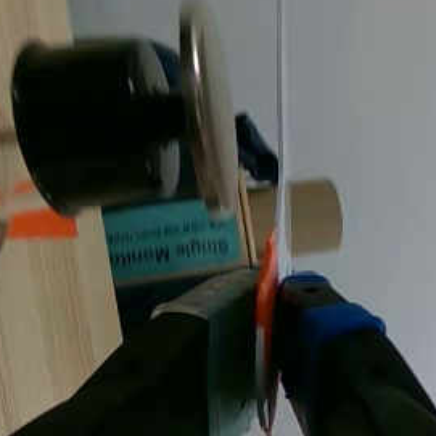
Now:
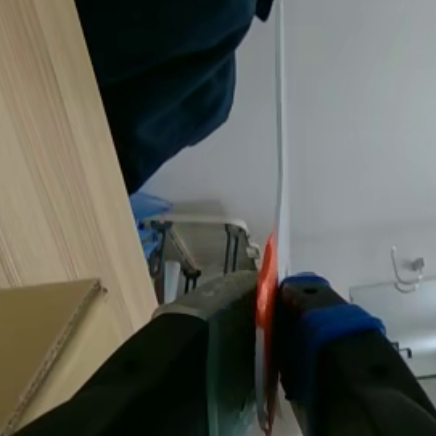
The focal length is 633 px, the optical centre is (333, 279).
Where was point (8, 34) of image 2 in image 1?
[68, 363]
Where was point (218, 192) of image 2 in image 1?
out of view
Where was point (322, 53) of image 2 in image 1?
hidden
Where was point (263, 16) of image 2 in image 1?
hidden
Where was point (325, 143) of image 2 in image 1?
hidden
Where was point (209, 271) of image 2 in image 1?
out of view
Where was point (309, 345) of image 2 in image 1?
on the gripper
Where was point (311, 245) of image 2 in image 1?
out of view
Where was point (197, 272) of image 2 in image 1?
out of view
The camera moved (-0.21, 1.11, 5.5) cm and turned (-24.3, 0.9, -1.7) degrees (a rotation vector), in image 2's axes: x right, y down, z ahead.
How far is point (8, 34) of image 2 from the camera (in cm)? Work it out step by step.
Match in image 1: (68, 363)
Lens distortion: too large to triangulate
Depth by eye ≈ 35.3 cm
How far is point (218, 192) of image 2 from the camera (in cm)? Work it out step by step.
Match in image 1: out of view, so can't triangulate
Depth by eye ≈ 197.9 cm
